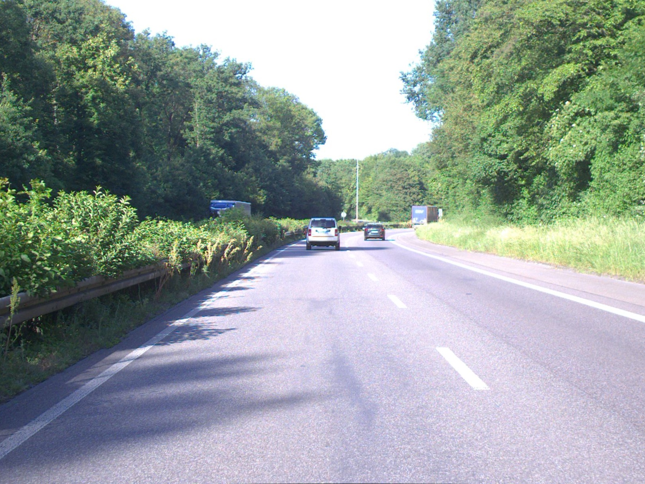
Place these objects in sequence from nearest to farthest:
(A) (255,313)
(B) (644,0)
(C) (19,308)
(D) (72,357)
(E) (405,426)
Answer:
(E) (405,426) → (C) (19,308) → (D) (72,357) → (A) (255,313) → (B) (644,0)

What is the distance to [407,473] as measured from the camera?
27.5 feet

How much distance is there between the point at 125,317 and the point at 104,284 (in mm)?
664

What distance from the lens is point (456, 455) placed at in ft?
29.6

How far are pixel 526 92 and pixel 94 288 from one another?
46807 millimetres

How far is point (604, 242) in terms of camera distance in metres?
42.3

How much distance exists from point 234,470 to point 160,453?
2.62 feet

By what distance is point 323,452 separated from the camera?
9.15m

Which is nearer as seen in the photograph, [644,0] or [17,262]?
[17,262]

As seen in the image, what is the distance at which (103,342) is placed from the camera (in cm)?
1667

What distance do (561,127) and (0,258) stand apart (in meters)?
52.8

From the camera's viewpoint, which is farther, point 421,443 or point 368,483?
point 421,443

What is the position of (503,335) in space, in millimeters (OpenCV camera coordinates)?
(2459, 1258, 18726)

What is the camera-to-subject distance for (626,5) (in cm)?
6095

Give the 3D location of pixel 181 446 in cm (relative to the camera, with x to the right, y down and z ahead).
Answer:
(-96, 138, 938)

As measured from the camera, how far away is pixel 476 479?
823 centimetres

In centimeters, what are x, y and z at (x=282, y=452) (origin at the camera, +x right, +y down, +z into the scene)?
(-27, 139, 921)

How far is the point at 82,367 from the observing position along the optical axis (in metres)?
14.4

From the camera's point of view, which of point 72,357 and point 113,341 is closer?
point 72,357

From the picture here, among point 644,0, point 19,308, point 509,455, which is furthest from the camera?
point 644,0

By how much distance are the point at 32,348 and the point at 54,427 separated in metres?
4.95

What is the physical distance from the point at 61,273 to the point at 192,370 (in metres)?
1.87

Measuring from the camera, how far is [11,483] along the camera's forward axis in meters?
8.15
